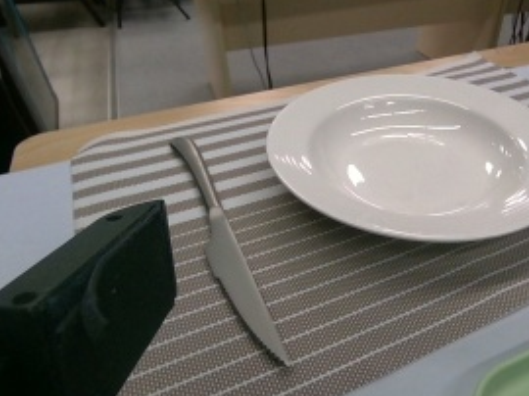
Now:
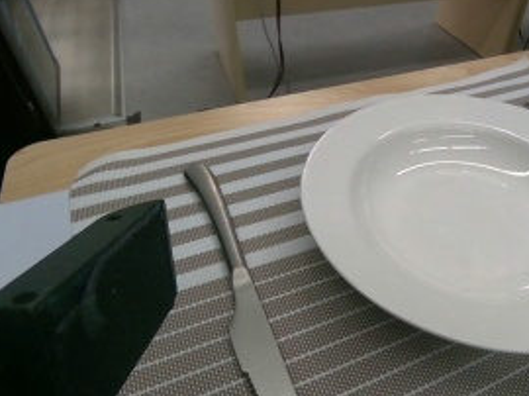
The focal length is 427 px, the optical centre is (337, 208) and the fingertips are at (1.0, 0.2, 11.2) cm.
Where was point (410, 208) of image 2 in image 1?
[362, 161]
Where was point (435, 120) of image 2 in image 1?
[383, 94]
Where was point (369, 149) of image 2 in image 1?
[325, 117]
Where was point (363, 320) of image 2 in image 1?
[322, 242]
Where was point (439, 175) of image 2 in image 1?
[387, 136]
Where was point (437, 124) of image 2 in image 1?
[384, 97]
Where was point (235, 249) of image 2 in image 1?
[212, 195]
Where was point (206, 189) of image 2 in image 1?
[189, 154]
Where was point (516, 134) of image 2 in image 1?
[452, 102]
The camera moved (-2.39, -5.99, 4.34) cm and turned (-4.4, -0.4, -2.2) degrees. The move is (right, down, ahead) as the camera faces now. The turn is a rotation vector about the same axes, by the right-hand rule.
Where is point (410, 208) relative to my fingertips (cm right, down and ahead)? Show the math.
Same point in image 1: (362, 161)
Lens distortion: small
Without the rotation = (362, 161) rotated by (4.4, 0.4, 2.2) degrees = (368, 129)
Parallax in y = 129 − 208 = -79 px
Pixels from centre = 129 − 208 = -79 px
Depth = (focal length × move down − pixels from centre × move ahead) ÷ parallax = (427 × (-5.99) − (-79) × 4.34) ÷ (-79) = (-2557.73 − (-342.86)) ÷ (-79) = -2214.87 ÷ (-79) = 28.0 cm
Right of the camera = (x − centre x) × depth ÷ focal length = (410 − 337) × 28.0 ÷ 427 = 4.8 cm
Down from the camera = (y − centre y) × depth ÷ focal length = (208 − 208) × 28.0 ÷ 427 = 0.0 cm
From the fingertips = (right, down, depth) − fingertips = (4.8, 0.0, 28.0) − (1.0, 0.2, 11.2) = (3.8, -0.2, 16.8) cm
Between the fingers? no
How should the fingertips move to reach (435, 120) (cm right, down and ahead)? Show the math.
Same point in image 1: (383, 94)
Lens distortion: small
Without the rotation = (383, 94) rotated by (4.4, 0.4, 2.2) degrees = (392, 60)
Parallax in y = 60 − 120 = -60 px
Pixels from centre = 60 − 208 = -148 px
Depth = (focal length × move down − pixels from centre × move ahead) ÷ parallax = (427 × (-5.99) − (-148) × 4.34) ÷ (-60) = (-2557.73 − (-642.32)) ÷ (-60) = -1915.41 ÷ (-60) = 31.9 cm
Right of the camera = (x − centre x) × depth ÷ focal length = (435 − 337) × 31.9 ÷ 427 = 7.3 cm
Down from the camera = (y − centre y) × depth ÷ focal length = (120 − 208) × 31.9 ÷ 427 = -6.6 cm
From the fingertips = (right, down, depth) − fingertips = (7.3, -6.6, 31.9) − (1.0, 0.2, 11.2) = (6.3, -6.8, 20.7) cm
Between the fingers? no
